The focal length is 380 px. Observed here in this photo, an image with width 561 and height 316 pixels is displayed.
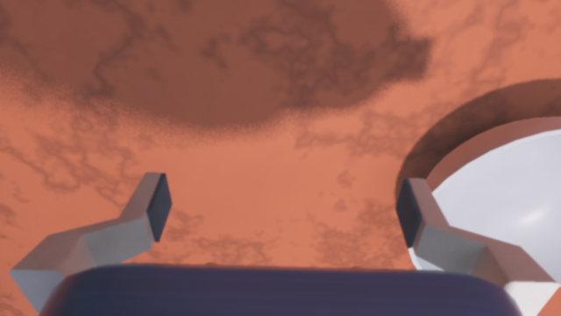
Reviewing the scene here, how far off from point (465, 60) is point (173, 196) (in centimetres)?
21.8

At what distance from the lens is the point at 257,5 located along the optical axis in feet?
0.662

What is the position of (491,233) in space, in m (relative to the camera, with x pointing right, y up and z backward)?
(0.162, -0.058, -0.291)

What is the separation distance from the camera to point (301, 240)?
1.041 ft

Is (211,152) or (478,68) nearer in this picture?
(478,68)

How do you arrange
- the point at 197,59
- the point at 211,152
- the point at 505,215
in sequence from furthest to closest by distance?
the point at 505,215 > the point at 211,152 > the point at 197,59

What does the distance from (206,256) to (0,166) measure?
0.169 metres

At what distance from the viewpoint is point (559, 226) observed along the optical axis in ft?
0.900

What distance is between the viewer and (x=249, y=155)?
26.3cm

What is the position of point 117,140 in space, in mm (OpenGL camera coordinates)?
(-110, 12, -257)

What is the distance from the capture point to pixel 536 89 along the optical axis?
23.0 centimetres

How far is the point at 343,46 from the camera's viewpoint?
215 millimetres

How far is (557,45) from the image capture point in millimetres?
213

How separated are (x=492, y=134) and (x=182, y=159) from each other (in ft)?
0.636

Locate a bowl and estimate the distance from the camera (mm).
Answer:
[506,189], 274 mm

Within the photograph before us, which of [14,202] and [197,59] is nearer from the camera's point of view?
[197,59]

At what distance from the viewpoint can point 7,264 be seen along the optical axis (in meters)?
0.343

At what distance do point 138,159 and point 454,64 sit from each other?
0.213m
